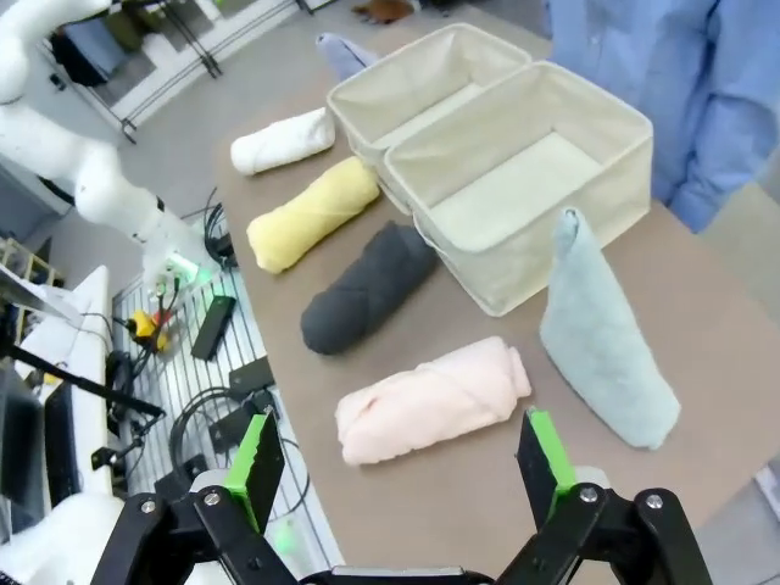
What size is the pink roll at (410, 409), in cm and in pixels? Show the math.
Real size ~ 21.3 cm
Edge pixels: (338, 435), (524, 369)
Size in pixels = sqrt((524 - 338)**2 + (435 - 369)**2) = 197 px
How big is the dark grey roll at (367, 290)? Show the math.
Real size ~ 19.8 cm
Edge pixels: (311, 348), (419, 238)
Size in pixels = sqrt((419 - 311)**2 + (348 - 238)**2) = 154 px
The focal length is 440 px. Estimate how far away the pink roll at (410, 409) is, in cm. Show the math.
Distance = focal length * real size / size in pixels = 440 * 21.3 / 197 = 47.6 cm
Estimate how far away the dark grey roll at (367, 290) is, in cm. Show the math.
Distance = focal length * real size / size in pixels = 440 * 19.8 / 154 = 56.6 cm
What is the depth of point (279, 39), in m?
3.460
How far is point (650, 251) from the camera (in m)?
0.501
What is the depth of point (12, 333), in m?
1.851
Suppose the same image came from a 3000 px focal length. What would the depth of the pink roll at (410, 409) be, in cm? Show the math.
Distance = focal length * real size / size in pixels = 3000 * 21.3 / 197 = 324.4 cm
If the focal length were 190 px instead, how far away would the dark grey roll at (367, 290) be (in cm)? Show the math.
Distance = focal length * real size / size in pixels = 190 * 19.8 / 154 = 24.4 cm
